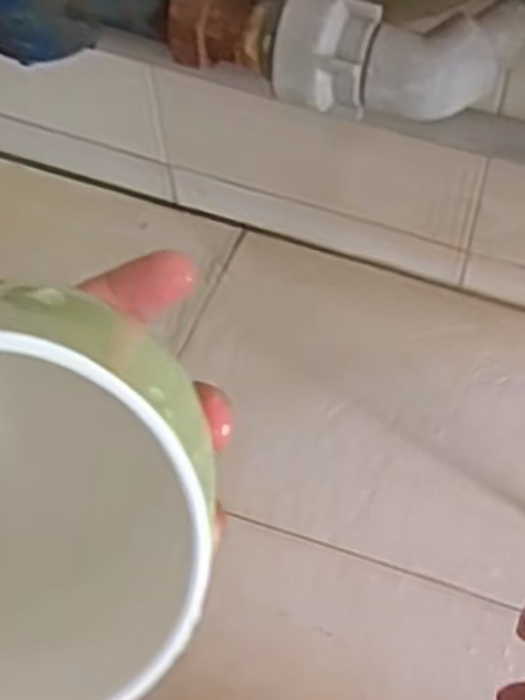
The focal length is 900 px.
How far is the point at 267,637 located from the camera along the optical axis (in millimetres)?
568

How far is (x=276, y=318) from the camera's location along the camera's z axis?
0.729 meters

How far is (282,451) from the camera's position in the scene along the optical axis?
648 mm

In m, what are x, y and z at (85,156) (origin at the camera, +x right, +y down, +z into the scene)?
(-0.145, -0.156, 0.818)

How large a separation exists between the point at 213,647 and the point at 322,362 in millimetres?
243

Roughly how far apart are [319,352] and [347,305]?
5.1cm

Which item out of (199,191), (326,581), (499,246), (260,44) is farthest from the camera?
(199,191)

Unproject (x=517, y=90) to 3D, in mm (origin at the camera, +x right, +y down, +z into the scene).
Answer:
(159, -157, 583)

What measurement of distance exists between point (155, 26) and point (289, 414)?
0.265m

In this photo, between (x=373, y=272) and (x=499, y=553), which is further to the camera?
(x=373, y=272)

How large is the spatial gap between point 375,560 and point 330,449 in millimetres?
92

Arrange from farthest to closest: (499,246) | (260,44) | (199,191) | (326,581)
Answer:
1. (199,191)
2. (499,246)
3. (326,581)
4. (260,44)

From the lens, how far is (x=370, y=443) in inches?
26.10

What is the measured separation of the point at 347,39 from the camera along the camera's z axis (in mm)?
505

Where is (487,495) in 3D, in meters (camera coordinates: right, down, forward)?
(0.163, 0.105, 0.636)

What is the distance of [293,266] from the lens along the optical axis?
763 mm

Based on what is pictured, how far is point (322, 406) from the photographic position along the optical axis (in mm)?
678

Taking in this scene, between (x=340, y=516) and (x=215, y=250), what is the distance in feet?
0.857

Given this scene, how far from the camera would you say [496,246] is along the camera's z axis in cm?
69.4

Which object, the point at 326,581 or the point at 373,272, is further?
the point at 373,272

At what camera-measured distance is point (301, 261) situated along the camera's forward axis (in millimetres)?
767

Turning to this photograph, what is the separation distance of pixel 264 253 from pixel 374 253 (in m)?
0.091

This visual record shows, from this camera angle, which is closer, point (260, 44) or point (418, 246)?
point (260, 44)
